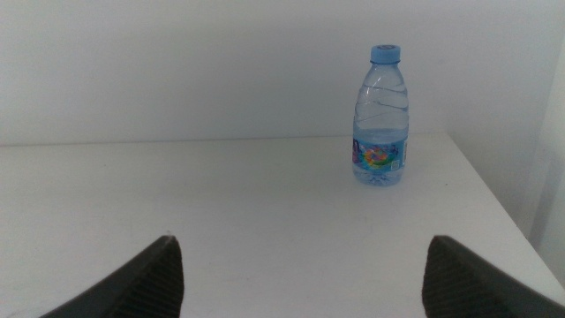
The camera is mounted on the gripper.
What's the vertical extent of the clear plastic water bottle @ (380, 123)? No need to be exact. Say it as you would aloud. One hundred sixty-seven millimetres
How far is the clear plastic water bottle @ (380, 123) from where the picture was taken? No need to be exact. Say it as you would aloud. Four hundred fifty-seven millimetres
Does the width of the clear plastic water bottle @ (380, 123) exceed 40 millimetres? Yes
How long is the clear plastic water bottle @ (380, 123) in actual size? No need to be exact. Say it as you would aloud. One hundred sixty-six millimetres
